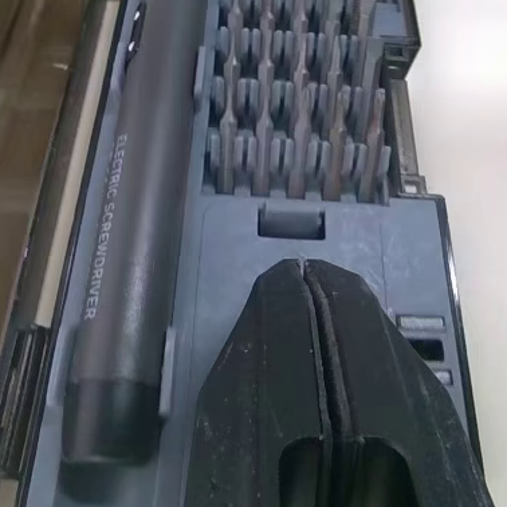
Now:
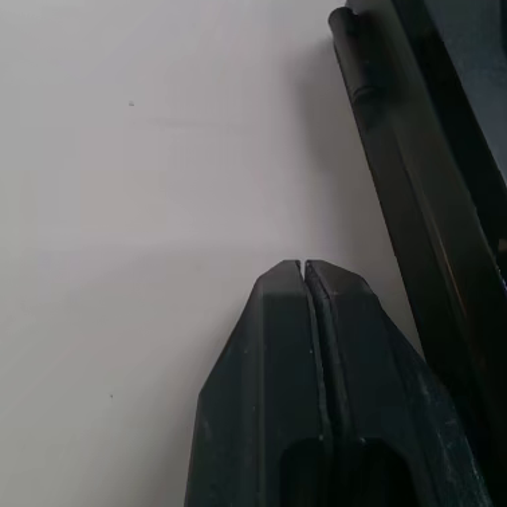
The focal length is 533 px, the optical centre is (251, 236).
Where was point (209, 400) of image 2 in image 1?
on the gripper
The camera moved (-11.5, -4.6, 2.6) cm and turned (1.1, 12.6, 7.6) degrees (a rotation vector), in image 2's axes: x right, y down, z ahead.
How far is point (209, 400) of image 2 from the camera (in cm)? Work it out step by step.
Same point in image 1: it moves with the camera, so can't triangulate
Depth ≈ 6.5 cm
